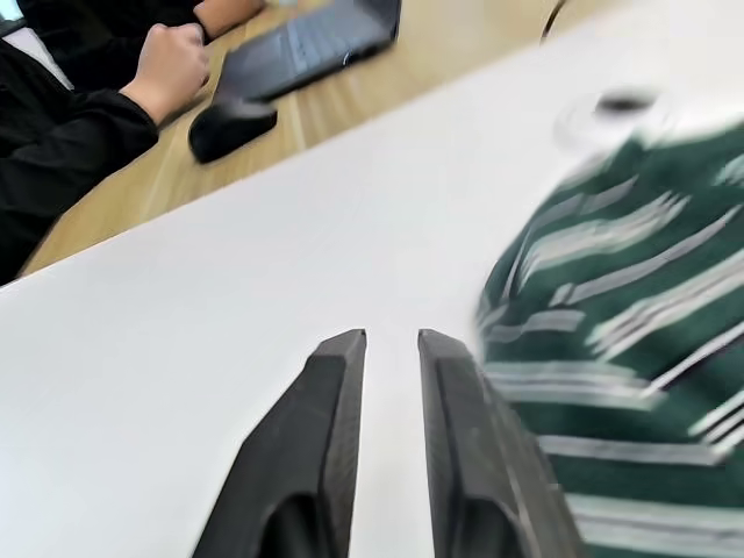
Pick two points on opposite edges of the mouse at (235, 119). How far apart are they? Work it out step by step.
True size ≈ 8.9 cm
Opposite edges: (189, 147), (265, 103)
Apparent size = √((265 − 189)² + (147 − 103)²) = 88 px
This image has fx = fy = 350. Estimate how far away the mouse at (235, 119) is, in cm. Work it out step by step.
Depth = focal length × true size ÷ apparent size = 350 × 8.9 ÷ 88 = 35.4 cm
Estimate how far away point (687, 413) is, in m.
0.105
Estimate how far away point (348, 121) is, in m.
0.320
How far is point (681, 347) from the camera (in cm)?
11.4
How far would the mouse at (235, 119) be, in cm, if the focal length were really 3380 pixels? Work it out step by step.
Depth = focal length × true size ÷ apparent size = 3380 × 8.9 ÷ 88 = 341.8 cm
